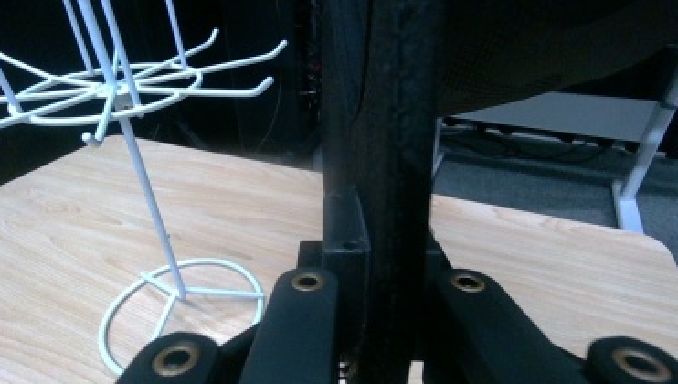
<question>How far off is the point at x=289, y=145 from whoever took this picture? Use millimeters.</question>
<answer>Maybe 1757 millimeters.</answer>
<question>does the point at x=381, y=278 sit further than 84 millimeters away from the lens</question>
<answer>No.</answer>
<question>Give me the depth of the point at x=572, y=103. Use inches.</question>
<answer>Close to 64 inches.</answer>
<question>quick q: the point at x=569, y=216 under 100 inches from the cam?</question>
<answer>Yes.</answer>
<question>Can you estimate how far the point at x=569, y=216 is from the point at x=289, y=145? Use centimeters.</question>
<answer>About 118 centimeters.</answer>
